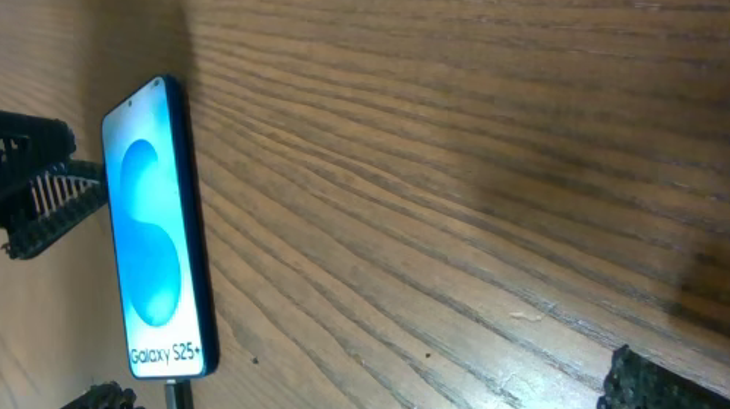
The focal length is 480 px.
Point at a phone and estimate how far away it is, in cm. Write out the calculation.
Position in the image: (160, 251)
Opposite edges: (140, 89), (176, 377)
Size in pixels = √((176 - 140)² + (377 - 89)²) = 290 px
Real size ≈ 15.8 cm
Distance = focal length × real size / size in pixels = 480 × 15.8 / 290 = 26.2 cm
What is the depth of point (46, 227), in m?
0.284
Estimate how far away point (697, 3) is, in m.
0.107
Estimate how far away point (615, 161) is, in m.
0.118
